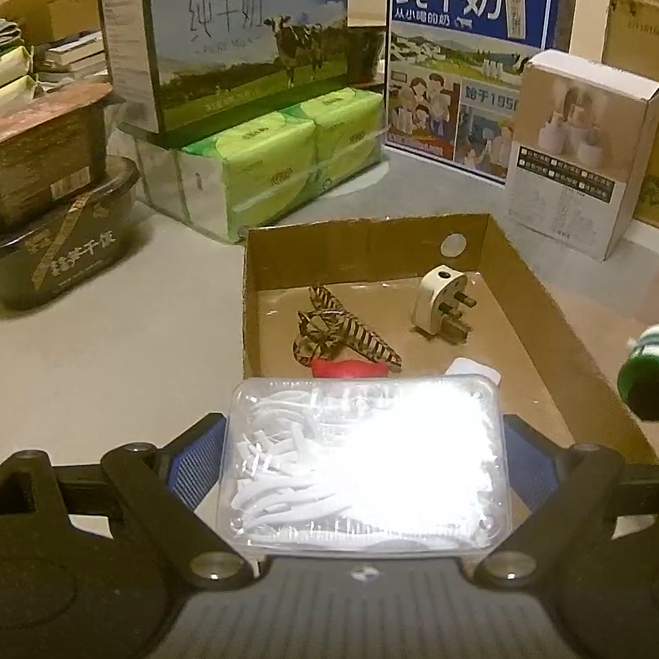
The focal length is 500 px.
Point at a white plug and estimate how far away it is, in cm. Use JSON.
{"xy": [438, 296], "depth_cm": 36.4}
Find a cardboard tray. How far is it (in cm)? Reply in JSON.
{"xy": [371, 264], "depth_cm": 43.5}
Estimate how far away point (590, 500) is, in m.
0.074
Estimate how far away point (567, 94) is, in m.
0.424
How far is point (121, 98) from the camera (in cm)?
42.1
